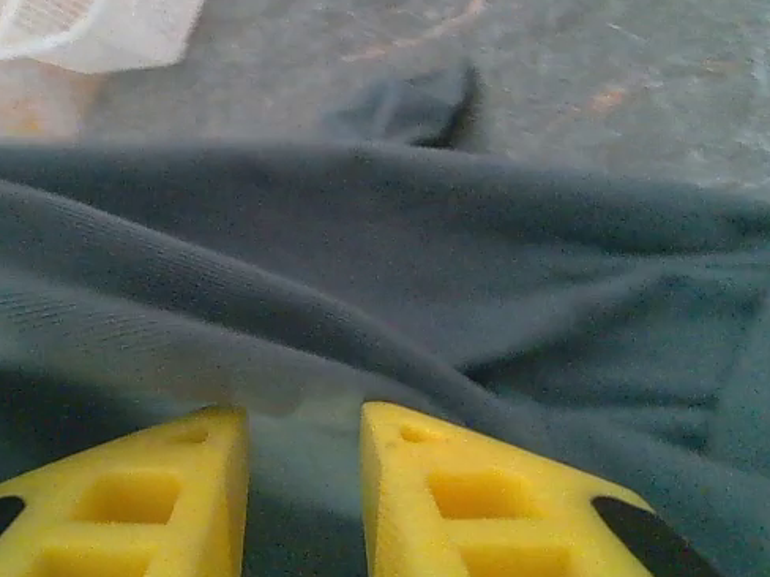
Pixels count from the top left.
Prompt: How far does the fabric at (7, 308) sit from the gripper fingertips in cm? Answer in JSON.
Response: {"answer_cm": 4.7}

